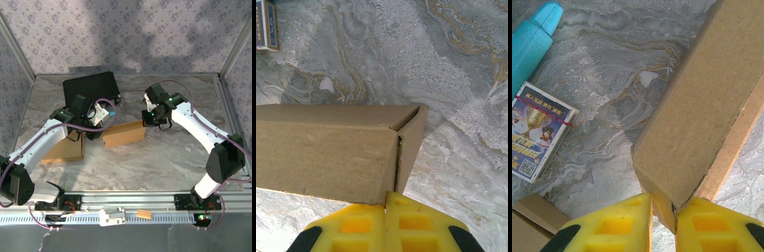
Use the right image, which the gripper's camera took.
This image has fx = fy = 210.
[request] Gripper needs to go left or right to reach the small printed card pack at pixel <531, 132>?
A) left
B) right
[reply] A
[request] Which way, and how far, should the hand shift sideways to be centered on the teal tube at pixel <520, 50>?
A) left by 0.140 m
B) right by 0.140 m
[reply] A
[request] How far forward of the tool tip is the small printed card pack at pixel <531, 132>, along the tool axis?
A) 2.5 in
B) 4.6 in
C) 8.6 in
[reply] B
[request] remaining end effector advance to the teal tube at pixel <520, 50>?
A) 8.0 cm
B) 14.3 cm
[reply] B
